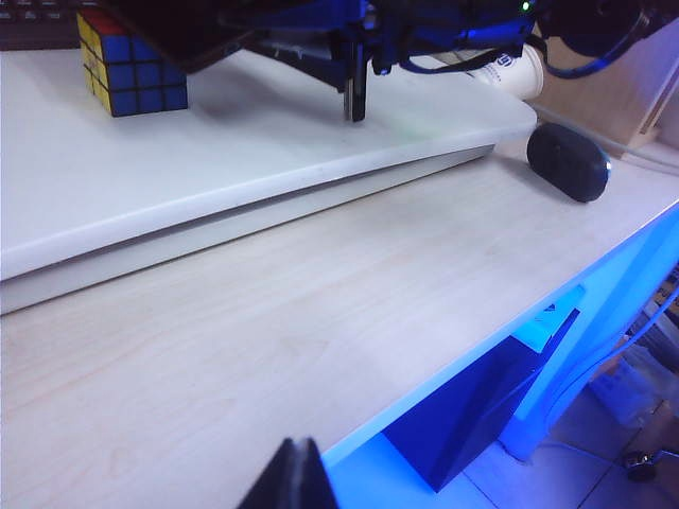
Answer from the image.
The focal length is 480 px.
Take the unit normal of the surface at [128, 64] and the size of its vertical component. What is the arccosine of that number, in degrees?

90

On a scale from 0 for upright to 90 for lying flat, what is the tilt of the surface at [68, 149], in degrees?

90

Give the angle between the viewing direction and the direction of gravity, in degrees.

51

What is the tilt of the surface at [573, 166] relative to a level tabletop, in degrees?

88

